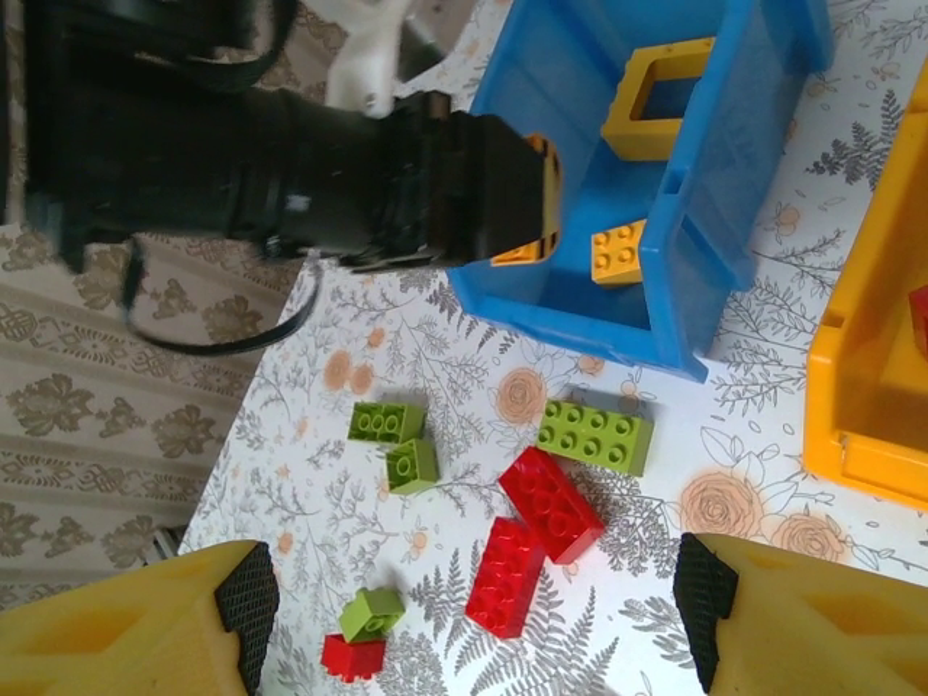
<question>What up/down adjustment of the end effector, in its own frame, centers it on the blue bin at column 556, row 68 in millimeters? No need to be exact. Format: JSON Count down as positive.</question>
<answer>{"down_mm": -81}</answer>
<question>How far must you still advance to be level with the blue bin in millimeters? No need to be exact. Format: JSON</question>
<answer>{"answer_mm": 333}</answer>
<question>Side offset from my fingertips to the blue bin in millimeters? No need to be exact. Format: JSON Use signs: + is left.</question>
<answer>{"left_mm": -58}</answer>
